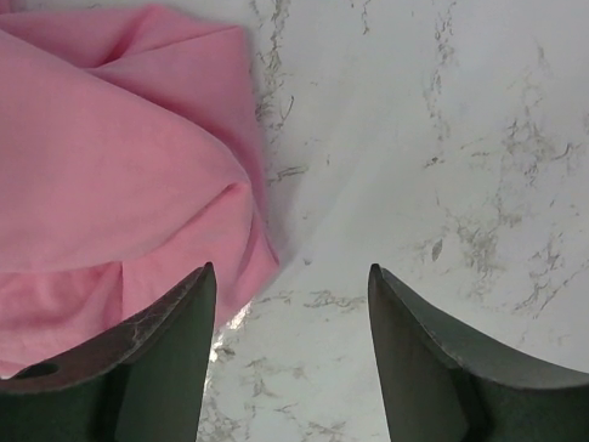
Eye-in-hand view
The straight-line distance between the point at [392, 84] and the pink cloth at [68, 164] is 7 inches.
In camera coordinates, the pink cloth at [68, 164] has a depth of 9 inches.
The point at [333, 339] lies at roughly 12 inches from the camera.
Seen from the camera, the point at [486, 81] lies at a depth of 11 inches.
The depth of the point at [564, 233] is 12 inches.
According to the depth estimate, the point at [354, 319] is 12 inches from the camera.
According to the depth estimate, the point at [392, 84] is 11 inches from the camera.
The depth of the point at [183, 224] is 10 inches.
